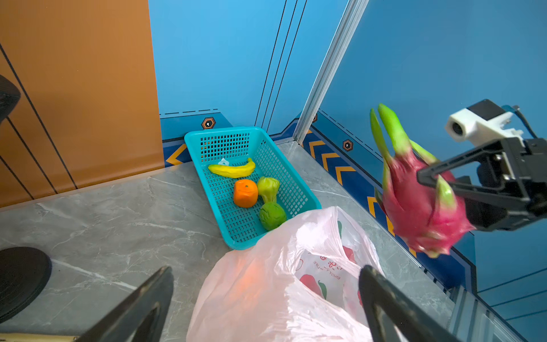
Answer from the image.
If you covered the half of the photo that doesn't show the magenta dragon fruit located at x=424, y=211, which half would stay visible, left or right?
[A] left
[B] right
[B]
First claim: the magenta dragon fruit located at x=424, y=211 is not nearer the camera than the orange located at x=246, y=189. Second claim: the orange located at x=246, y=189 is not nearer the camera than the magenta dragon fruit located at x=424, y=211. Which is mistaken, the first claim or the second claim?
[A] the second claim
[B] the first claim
[B]
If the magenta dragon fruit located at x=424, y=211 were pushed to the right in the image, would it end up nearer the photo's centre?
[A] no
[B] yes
[A]
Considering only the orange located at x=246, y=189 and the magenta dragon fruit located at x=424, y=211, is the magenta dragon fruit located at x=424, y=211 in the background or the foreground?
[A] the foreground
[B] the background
[A]
